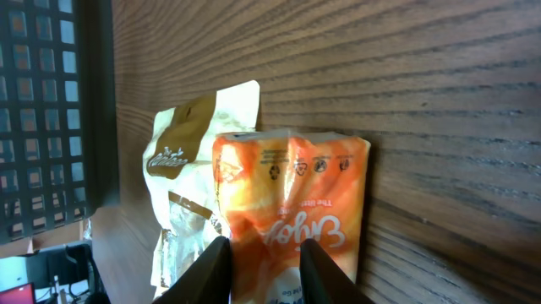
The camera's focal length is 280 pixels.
In this image, is the spot at pixel (136, 80) over 66 centimeters away from the camera?
Answer:
No.
How far away from the viewer does the spot at pixel (512, 55) sit in centimeters? Roughly is fine. Tell me briefly.
Answer:
Somewhere near 7 centimeters.
Who's closer to the camera, the spot at pixel (63, 223) or the spot at pixel (317, 51)? Tell me briefly.
Answer:
The spot at pixel (317, 51), I think.
what depth is the spot at pixel (88, 119) at
(Unit: centimeters) Roughly is fine. Answer in a sentence.
Answer:
I'd estimate 37 centimeters.
What's the depth to the spot at pixel (186, 154) in centimeters? Roughly is fine. Answer in a sentence.
Answer:
I'd estimate 18 centimeters.
How far does the camera sit from the spot at pixel (390, 99) in centimeters? Roughly is fine. Tell me briefly.
Answer:
Somewhere near 10 centimeters.
